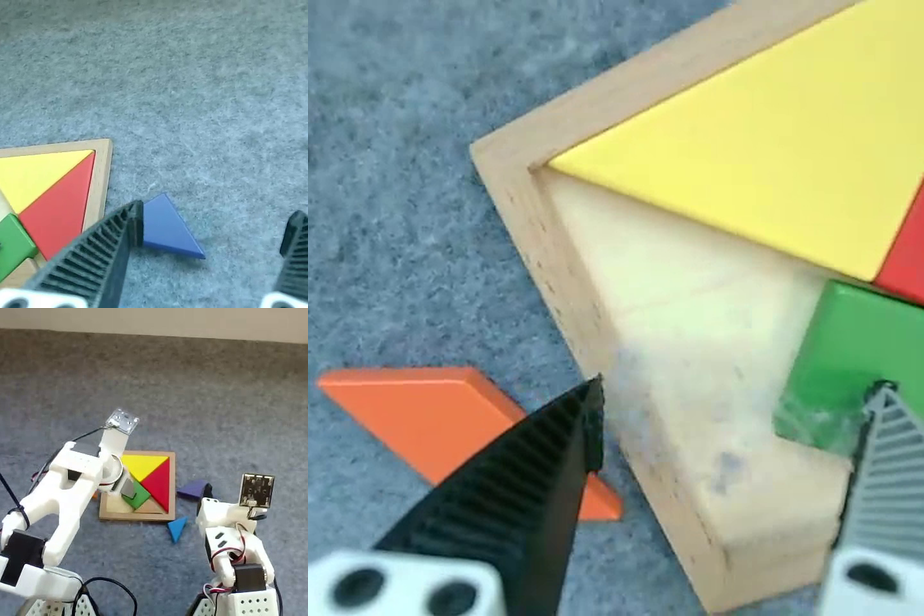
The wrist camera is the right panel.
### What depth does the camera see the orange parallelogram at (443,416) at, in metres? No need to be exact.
0.13 m.

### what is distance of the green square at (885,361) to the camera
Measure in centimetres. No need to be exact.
12 cm.

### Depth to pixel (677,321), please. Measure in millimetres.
128 mm.

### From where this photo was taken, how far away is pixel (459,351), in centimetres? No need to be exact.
14 cm.

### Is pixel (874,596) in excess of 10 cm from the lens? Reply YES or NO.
NO.

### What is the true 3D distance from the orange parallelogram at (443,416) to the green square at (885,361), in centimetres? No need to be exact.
10 cm.

